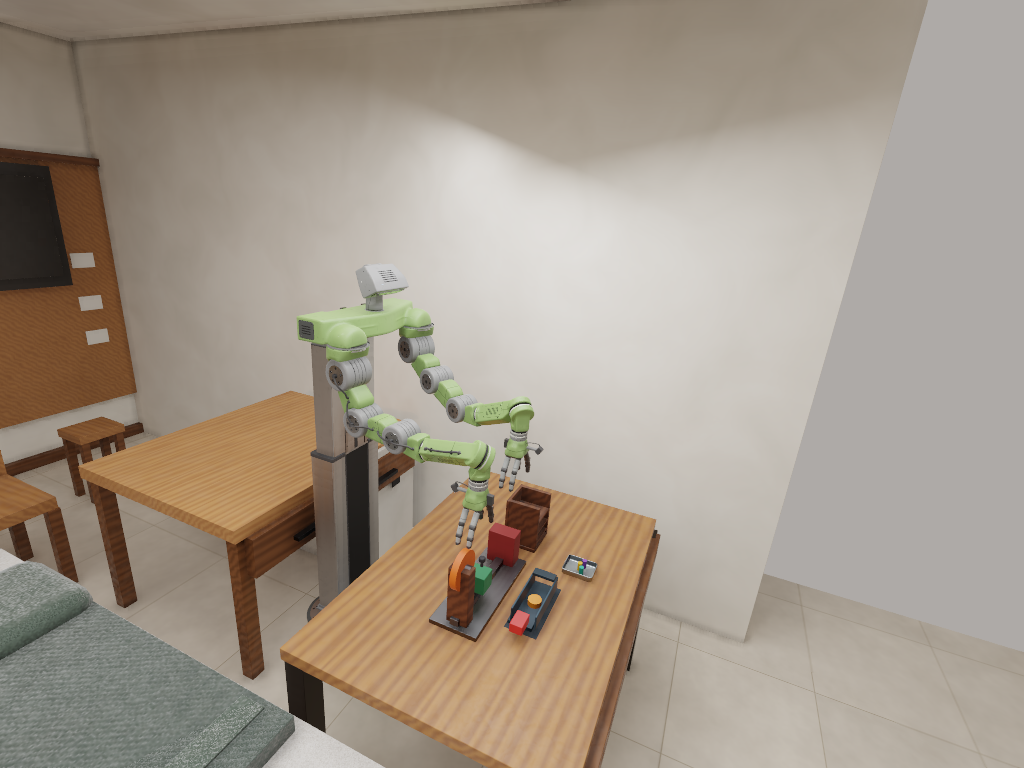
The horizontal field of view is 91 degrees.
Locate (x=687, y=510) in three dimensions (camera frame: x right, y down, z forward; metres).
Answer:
(0.852, 0.614, 2.435)

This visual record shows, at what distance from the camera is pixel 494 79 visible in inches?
88.84

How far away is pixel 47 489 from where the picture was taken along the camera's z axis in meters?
3.292

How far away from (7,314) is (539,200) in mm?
3501

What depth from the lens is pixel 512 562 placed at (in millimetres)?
1742

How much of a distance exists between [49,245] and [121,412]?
1.362m

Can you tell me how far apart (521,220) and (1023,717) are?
10.408ft

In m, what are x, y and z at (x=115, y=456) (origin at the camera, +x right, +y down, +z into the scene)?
(-1.805, 0.330, 2.285)

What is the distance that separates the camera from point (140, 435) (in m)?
4.093

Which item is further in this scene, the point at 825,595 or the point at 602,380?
the point at 825,595

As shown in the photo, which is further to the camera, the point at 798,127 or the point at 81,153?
the point at 81,153

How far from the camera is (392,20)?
2.373 m

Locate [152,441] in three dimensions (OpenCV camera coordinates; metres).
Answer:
(-1.751, 0.280, 2.444)

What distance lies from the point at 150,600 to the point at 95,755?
155.5cm

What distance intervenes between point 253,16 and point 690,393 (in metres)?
2.855

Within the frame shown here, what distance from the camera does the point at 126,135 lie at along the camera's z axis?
10.828 ft

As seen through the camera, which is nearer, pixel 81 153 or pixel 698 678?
pixel 698 678

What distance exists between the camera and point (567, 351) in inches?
97.03

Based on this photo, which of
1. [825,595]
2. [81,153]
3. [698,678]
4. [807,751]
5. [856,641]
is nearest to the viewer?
[807,751]

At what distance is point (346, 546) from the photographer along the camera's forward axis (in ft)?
6.899

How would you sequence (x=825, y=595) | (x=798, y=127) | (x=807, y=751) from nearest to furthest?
(x=798, y=127) → (x=807, y=751) → (x=825, y=595)

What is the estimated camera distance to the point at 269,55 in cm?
269.6

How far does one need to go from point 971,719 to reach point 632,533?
5.791 ft
